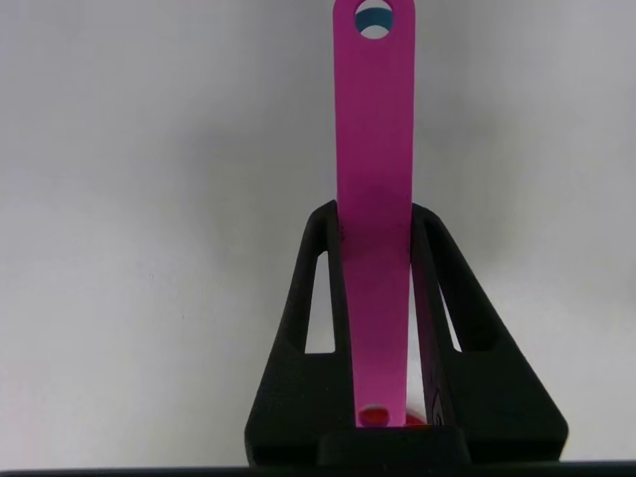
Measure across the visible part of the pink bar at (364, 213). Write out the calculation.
Actual size ≈ 2.0 cm
Endpoints: (338, 213), (411, 213)
Apparent size = 411 − 338 = 73 px
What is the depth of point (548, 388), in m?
0.168
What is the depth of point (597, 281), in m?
0.156
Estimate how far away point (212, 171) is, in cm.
14.4
